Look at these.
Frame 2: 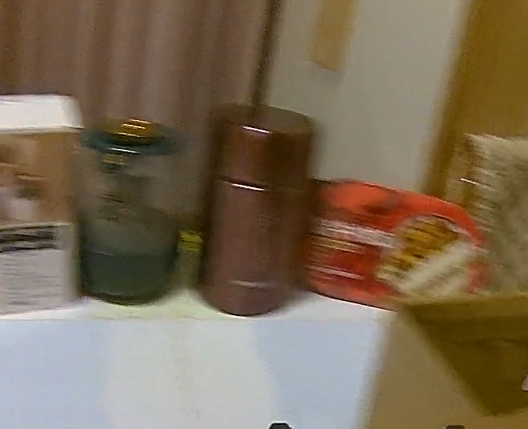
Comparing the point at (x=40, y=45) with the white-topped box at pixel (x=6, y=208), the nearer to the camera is the white-topped box at pixel (x=6, y=208).
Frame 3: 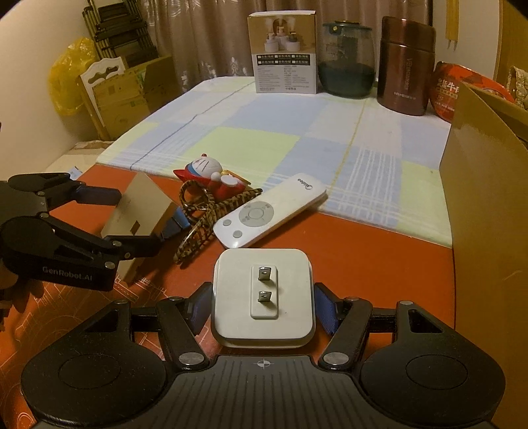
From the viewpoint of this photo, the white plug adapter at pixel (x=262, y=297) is 116 mm away.
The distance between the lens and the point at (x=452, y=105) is 334 mm.
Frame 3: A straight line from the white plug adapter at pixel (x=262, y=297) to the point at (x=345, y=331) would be 54 mm long.
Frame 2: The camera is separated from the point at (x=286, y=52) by 1323 mm.
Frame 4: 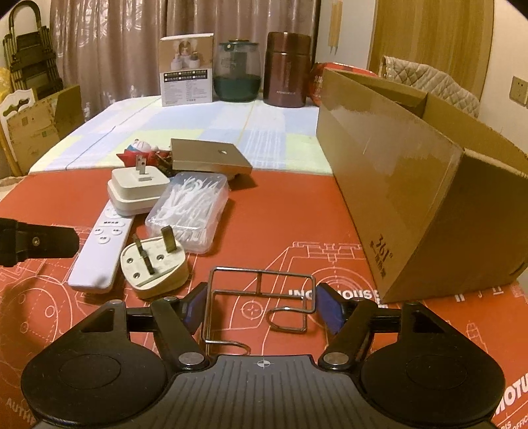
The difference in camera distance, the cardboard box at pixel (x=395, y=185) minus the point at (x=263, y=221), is -86 mm.
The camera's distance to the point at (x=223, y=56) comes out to 483 mm.
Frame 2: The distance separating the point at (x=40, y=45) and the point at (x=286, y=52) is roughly 593 mm.
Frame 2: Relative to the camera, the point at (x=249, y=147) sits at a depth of 553 mm.
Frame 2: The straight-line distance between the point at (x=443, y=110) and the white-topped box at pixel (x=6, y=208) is 513 mm.
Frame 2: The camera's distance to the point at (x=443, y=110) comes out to 715 mm.
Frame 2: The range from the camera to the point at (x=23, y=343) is 506 mm.
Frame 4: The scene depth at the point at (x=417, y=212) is 128 mm.
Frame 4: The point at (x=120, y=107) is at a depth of 556 mm.
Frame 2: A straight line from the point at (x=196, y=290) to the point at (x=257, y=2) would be 974 mm long.
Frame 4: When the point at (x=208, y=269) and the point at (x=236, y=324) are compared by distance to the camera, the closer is the point at (x=236, y=324).
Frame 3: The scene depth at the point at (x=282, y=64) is 421 mm.
